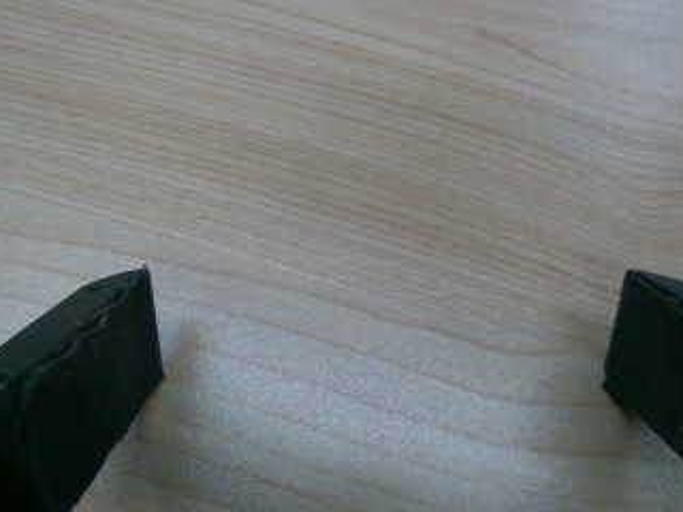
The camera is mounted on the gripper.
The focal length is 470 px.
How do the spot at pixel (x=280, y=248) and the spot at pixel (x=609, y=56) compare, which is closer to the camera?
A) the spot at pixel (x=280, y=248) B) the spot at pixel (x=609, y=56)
A) the spot at pixel (x=280, y=248)
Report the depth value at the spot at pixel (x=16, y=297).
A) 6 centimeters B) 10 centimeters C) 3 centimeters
B) 10 centimeters
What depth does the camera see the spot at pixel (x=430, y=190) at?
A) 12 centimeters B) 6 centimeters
A) 12 centimeters
